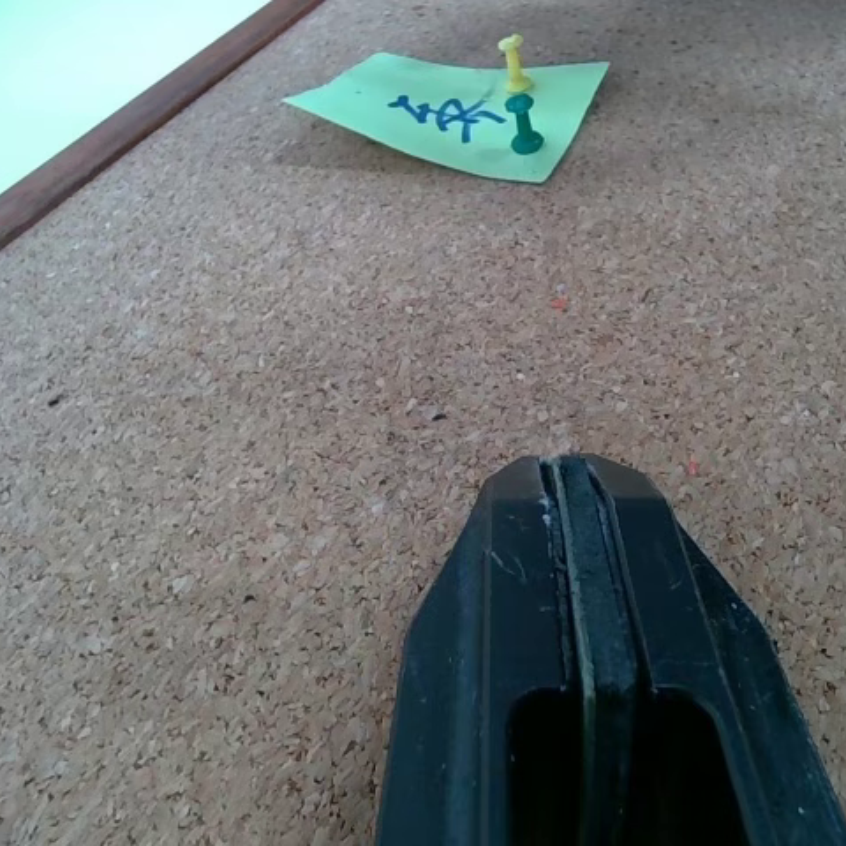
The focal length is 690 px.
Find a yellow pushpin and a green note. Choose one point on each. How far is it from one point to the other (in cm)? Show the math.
Yellow pushpin: pixel (520, 83), depth: about 18.8 cm
Green note: pixel (437, 113), depth: about 18.7 cm
Difference in the image plane: about 2.4 cm
Depth difference = 18.8 - 18.7 = 0.1 cm
Total distance = sqrt(difference in the image plane^2 + depth difference^2) = sqrt(2.4^2 + 0.1^2) = 2.4 cm
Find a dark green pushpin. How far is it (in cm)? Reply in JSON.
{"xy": [527, 140], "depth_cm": 17.2}
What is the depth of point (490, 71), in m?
0.20
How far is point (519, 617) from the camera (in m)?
0.07
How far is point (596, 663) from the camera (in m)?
0.06
